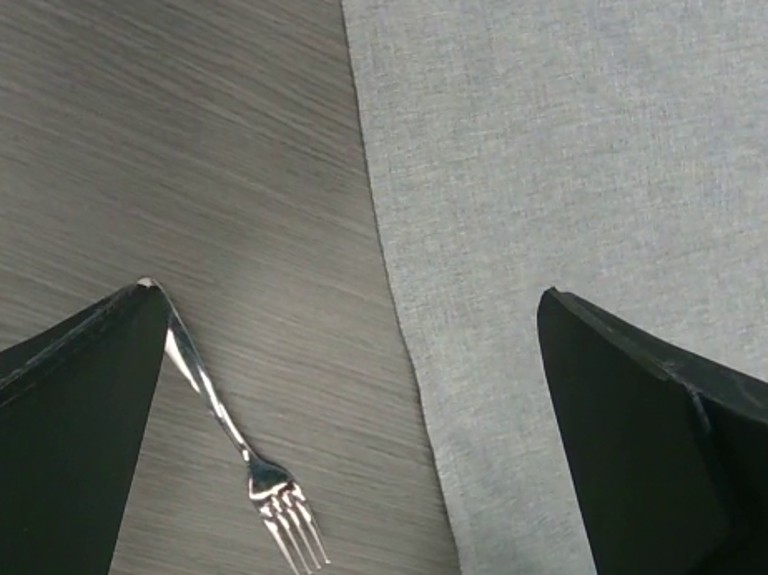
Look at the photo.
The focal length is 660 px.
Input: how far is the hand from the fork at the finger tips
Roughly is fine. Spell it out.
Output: Two hundred seventeen millimetres
